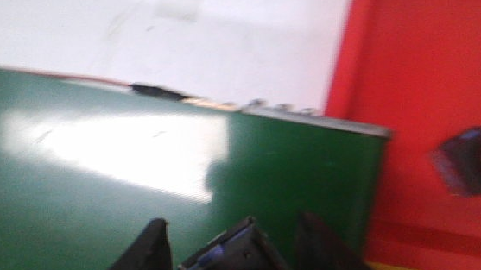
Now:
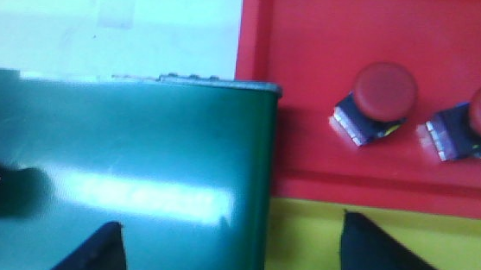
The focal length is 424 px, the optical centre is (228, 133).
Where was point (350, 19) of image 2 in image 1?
[463, 40]
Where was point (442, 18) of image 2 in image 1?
out of view
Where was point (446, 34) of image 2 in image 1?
out of view
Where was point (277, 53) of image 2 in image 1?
[371, 72]
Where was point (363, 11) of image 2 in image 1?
[479, 32]
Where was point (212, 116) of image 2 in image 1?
[312, 163]
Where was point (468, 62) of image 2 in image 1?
out of view
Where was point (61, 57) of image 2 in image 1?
[108, 49]
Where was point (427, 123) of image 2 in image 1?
out of view
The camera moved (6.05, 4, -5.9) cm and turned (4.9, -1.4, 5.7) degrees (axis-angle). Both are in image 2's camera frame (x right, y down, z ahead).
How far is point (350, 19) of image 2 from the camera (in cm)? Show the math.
In image 1: (463, 40)
Lens distortion: small
With the camera's turn undone = (463, 40) rotated by (-4.9, 1.4, -5.7) degrees = (464, 53)
Disparity in x = 464 − 350 = 114 px
Pixels from centre = 464 − 228 = 236 px
Depth = (focal length × move right − pixels from centre × move ahead) / disparity = (424 × 6.05 − 236 × (-5.9)) / 114 = (2565.2 − (-1392.4)) / 114 = 3957.6 / 114 = 34.7 cm
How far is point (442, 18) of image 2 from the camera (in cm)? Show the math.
In image 1: out of view, so can't triangulate
Depth by eye ≈ 34.6 cm
